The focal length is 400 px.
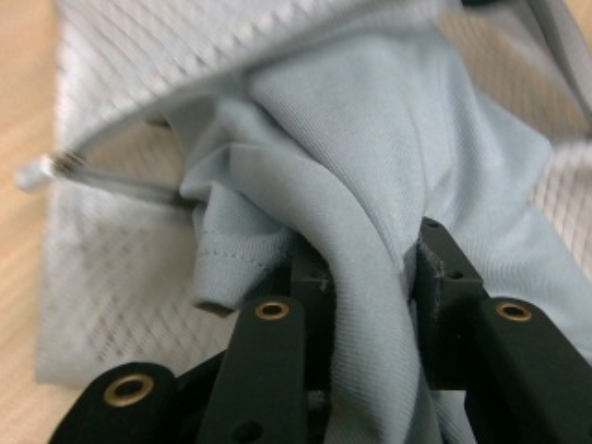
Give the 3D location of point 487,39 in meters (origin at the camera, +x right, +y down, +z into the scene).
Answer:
(0.116, -0.110, 0.232)

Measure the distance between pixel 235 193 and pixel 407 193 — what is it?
0.048 m

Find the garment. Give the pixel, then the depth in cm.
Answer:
(385, 139), 9.8 cm

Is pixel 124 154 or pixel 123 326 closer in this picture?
pixel 123 326

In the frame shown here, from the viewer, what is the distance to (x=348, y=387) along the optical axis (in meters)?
0.078

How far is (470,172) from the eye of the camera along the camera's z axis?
14.5cm

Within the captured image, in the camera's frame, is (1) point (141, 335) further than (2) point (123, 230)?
No

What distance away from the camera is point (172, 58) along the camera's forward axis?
0.125m

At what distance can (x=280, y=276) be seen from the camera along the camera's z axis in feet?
0.334

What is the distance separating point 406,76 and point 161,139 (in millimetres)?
121

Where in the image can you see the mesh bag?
(117, 269)

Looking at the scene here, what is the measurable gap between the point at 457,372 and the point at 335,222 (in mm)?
40

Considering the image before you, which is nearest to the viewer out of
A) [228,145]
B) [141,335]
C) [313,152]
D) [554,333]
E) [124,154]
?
[554,333]

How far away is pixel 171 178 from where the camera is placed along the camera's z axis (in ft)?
0.615

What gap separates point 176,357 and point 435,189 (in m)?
0.104

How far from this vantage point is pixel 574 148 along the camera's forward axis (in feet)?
0.706

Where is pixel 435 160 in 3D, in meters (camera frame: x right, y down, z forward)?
(0.045, -0.020, 0.127)

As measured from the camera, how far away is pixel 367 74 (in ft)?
0.358

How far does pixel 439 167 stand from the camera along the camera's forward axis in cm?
12.9
